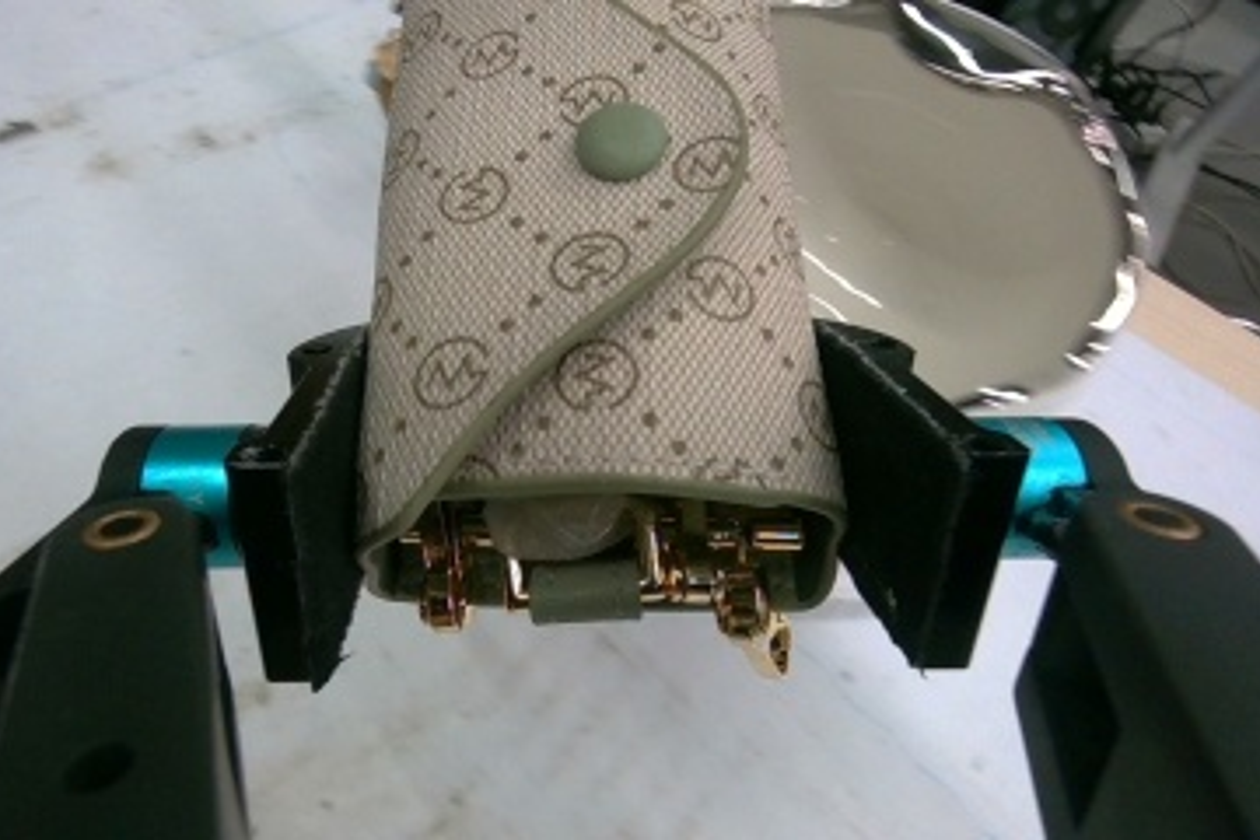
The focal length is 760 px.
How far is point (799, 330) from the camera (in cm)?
8.9
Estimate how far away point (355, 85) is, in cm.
33.7
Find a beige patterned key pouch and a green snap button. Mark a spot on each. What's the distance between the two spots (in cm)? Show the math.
Beige patterned key pouch: pixel (596, 421), depth: about 7.9 cm
Green snap button: pixel (621, 141), depth: about 8.8 cm
Gap in the image plane: about 3.3 cm
Depth gap = 8.8 - 7.9 = 0.9 cm
Total distance = sqrt(gap in the image plane^2 + depth gap^2) = sqrt(3.3^2 + 0.9^2) = 3.4 cm
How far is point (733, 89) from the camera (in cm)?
9.5
